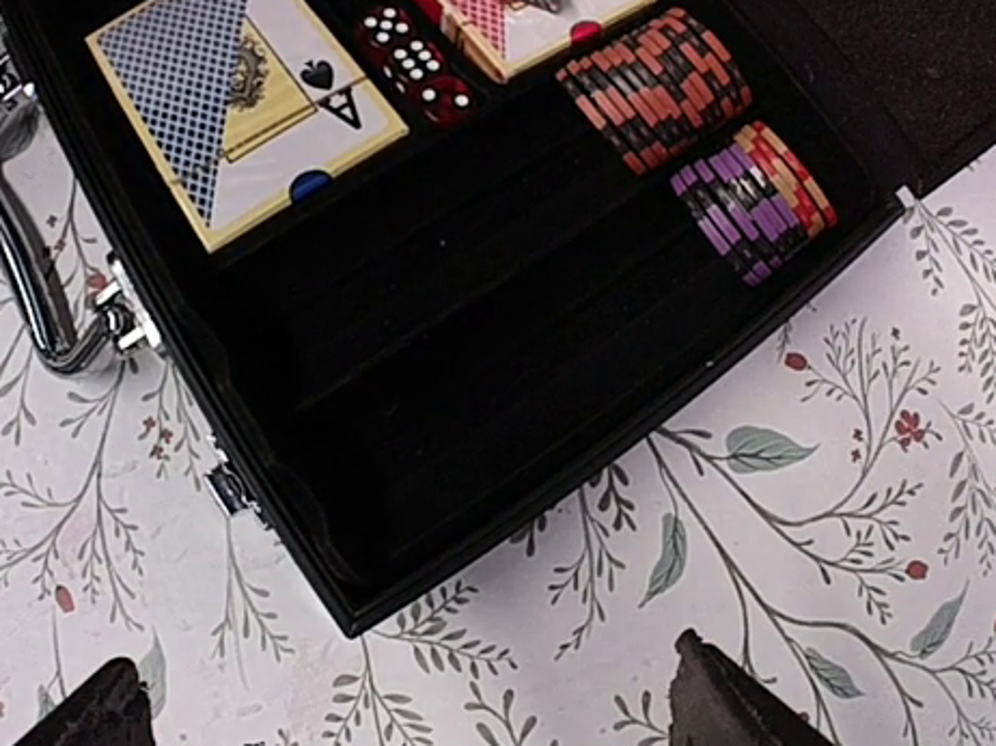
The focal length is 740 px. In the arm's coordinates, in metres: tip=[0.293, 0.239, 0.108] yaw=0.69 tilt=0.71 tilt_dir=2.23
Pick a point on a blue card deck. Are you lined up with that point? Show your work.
Blue card deck: pixel (251, 76)
Where the gripper would land, going straight down: (403, 610)
Gap right in the image ≈ -0.041 m
Gap up in the image ≈ 0.149 m
Image right, in the arm's axes = (cos(yaw), sin(yaw)) = (cos(0.69), sin(0.69)) = (0.771, 0.637)
Image up, in the arm's axes = (-sin(yaw), cos(yaw)) = (-0.637, 0.771)
Move = gap right * image right + gap up * image up = -0.041 * (0.771, 0.637) + 0.149 * (-0.637, 0.771) = (-0.127, 0.089) m
Target = tip + move = (0.293, 0.239) + (-0.127, 0.089) = (0.166, 0.328) m
Distance to move = sqrt((-0.127)^2 + 0.089^2) = 0.155 m
Lined up (within 0.02 m)? 0.155 >= 0.02, so no
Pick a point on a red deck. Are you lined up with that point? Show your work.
Red deck: pixel (481, 18)
Where the gripper would land, going straight down: (403, 610)
Gap right in the image ≈ 0.028 m
Gap up in the image ≈ 0.169 m
Image right, in the arm's axes = (cos(yaw), sin(yaw)) = (cos(0.69), sin(0.69)) = (0.771, 0.637)
Image up, in the arm's axes = (-sin(yaw), cos(yaw)) = (-0.637, 0.771)
Move = gap right * image right + gap up * image up = 0.028 * (0.771, 0.637) + 0.169 * (-0.637, 0.771) = (-0.086, 0.148) m
Target = tip + move = (0.293, 0.239) + (-0.086, 0.148) = (0.207, 0.387) m
Distance to move = sqrt((-0.086)^2 + 0.148^2) = 0.171 m
Lined up (within 0.02 m)? 0.171 >= 0.02, so no
